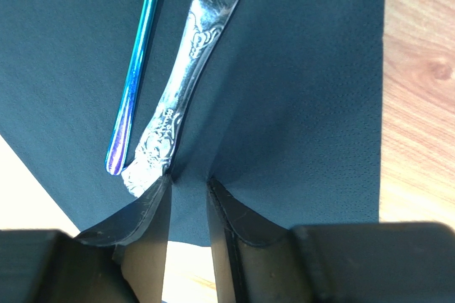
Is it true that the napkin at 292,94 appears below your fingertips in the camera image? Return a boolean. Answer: false
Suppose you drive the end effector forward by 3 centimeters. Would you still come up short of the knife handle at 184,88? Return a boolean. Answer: false
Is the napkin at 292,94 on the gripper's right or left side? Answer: right
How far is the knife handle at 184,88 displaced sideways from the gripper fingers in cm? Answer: left: 0.2 centimeters
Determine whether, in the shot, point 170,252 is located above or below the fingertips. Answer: below
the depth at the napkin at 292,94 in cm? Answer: 11.1 centimeters
